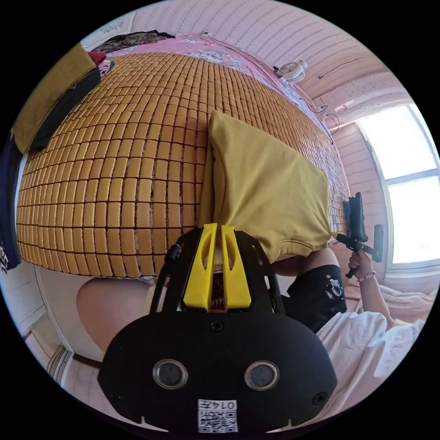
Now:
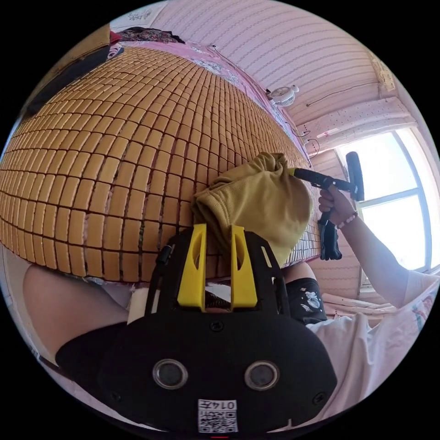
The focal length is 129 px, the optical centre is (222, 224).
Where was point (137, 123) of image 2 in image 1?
[156, 140]
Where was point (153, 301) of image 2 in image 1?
on the gripper
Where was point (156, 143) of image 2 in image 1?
[178, 156]
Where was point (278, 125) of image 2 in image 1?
[293, 104]
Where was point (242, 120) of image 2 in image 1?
[255, 108]
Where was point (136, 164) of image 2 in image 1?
[165, 180]
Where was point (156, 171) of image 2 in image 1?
[184, 183]
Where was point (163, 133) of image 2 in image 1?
[182, 144]
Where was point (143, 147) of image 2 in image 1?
[167, 163]
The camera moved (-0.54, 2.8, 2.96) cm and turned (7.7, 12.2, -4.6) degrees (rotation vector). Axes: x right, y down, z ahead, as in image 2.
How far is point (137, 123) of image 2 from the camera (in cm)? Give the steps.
In image 1: (156, 140)
Lens distortion: too large to triangulate
Depth ≈ 14.1 cm
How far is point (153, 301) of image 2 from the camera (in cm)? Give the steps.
In image 1: it moves with the camera, so can't triangulate
Depth ≈ 5.8 cm
